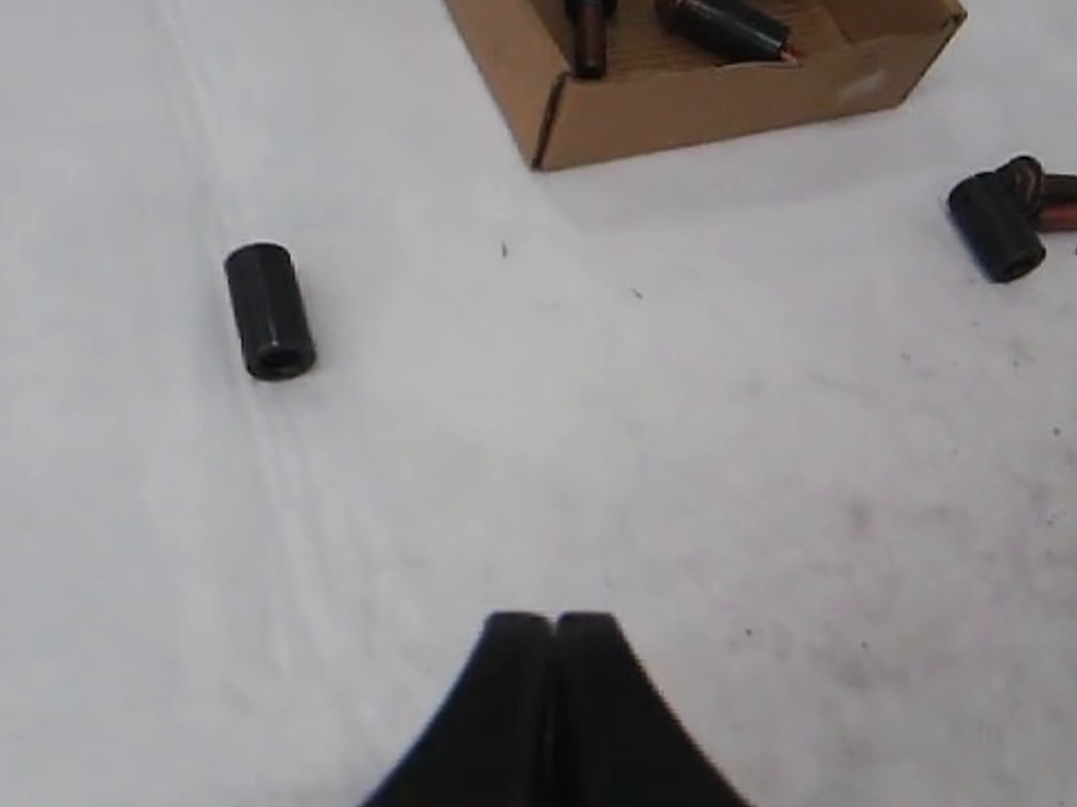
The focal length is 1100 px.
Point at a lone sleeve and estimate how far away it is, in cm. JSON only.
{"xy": [267, 309], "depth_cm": 28.3}
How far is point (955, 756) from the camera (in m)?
0.274
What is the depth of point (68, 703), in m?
0.238
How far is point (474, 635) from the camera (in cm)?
26.4
